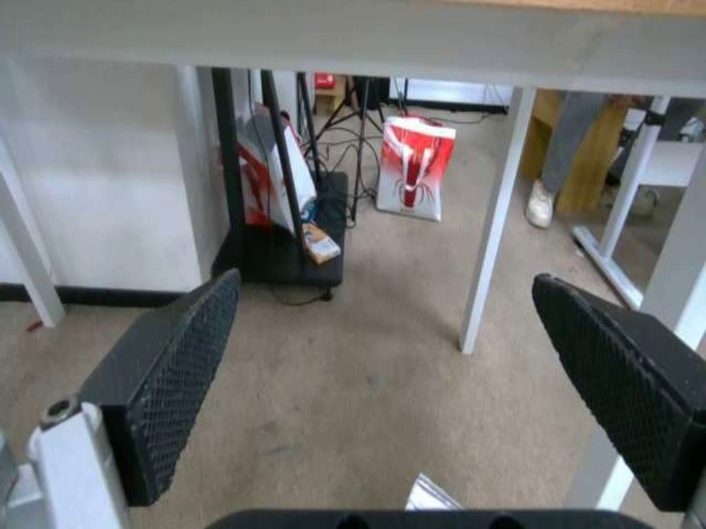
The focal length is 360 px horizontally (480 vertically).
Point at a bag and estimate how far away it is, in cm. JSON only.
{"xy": [418, 144], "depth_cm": 149.3}
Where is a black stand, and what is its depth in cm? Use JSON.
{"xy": [268, 256], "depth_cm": 120.9}
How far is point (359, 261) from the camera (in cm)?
136.4
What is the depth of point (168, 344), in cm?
7.8
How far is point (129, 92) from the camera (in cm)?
85.2
